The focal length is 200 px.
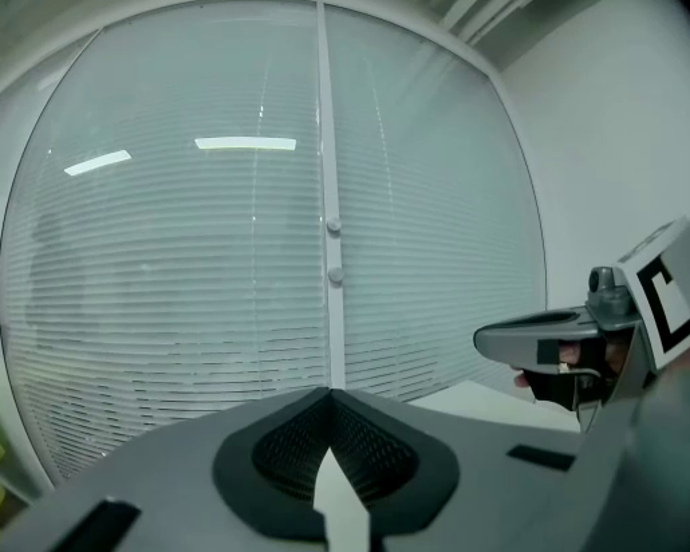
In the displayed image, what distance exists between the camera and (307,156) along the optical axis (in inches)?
16.71

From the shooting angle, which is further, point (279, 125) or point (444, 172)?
point (444, 172)

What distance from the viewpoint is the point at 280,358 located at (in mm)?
378

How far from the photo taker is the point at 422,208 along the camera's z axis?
1.693ft

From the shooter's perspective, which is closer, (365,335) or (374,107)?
(365,335)

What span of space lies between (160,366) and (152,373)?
2.7 centimetres

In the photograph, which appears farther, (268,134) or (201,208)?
(268,134)

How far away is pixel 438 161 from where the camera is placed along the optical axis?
55.6 centimetres

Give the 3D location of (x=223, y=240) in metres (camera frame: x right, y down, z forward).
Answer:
(-0.238, -0.074, 0.356)

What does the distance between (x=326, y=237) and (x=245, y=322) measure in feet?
0.782

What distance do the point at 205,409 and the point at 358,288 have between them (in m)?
0.422

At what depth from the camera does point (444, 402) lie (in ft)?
1.353

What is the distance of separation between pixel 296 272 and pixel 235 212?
177mm

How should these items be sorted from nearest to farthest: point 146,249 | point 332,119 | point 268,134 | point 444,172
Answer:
point 146,249
point 268,134
point 332,119
point 444,172

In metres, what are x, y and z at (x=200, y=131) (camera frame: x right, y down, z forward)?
(-0.317, -0.336, 0.343)

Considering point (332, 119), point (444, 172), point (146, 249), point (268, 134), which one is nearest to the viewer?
point (146, 249)

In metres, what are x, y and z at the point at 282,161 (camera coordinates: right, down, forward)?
(-0.134, -0.255, 0.405)

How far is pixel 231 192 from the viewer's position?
0.365 meters

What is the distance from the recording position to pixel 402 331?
471 mm

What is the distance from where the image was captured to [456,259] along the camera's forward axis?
54.5 centimetres

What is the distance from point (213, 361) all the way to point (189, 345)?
58 millimetres

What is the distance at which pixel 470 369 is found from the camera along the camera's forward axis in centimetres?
54.9

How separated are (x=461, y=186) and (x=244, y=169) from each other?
616mm
